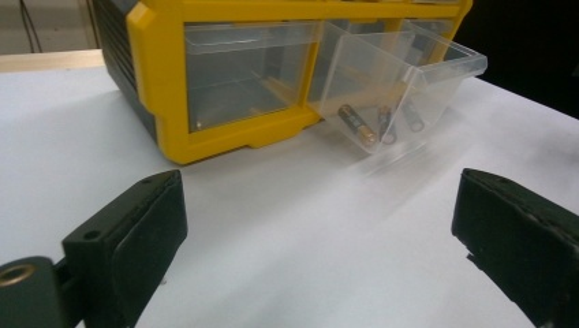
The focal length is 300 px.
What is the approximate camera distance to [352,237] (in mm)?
211

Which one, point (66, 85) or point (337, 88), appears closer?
point (337, 88)

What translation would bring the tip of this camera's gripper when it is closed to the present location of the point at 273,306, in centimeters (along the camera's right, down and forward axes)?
(-1.8, 7.2, 5.0)

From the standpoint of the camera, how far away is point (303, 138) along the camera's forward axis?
11.60 inches

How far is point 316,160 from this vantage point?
27.1 centimetres

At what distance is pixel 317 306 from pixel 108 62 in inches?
10.69

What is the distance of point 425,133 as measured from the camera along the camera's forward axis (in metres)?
0.349

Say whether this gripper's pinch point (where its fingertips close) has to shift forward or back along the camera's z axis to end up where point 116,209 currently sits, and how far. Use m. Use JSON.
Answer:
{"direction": "back", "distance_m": 0.045}

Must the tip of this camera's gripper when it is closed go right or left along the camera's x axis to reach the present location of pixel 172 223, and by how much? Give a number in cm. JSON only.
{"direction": "left", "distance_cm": 4.3}

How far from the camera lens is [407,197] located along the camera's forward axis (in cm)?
25.5

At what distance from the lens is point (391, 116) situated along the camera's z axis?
0.230 m

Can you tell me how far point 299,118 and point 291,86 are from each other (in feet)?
0.097

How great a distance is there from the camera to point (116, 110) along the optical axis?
27.7 centimetres

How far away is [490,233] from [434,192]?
20.8cm

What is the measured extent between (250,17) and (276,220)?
13.9 cm

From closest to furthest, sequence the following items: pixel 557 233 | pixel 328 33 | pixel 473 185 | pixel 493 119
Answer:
pixel 557 233, pixel 473 185, pixel 328 33, pixel 493 119

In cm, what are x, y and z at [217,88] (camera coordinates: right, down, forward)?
(-5.3, -5.6, 21.9)

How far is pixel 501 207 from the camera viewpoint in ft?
0.240

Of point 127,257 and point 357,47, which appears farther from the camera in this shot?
point 357,47

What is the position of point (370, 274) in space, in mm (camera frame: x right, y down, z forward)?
(53, 71, 191)

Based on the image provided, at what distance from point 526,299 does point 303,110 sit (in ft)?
0.783

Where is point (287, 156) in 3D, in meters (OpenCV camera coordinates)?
(-0.002, -0.007, 0.268)

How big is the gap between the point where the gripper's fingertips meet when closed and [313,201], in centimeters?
12.0

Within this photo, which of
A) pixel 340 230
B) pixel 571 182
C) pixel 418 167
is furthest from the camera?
pixel 571 182

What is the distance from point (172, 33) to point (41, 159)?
14.3 centimetres

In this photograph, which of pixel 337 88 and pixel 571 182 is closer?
pixel 337 88

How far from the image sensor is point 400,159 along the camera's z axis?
11.73 inches
